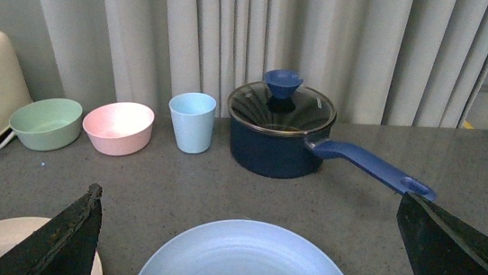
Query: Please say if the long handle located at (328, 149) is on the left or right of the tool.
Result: Right.
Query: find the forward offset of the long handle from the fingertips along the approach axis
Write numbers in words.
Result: Thirty-one centimetres.
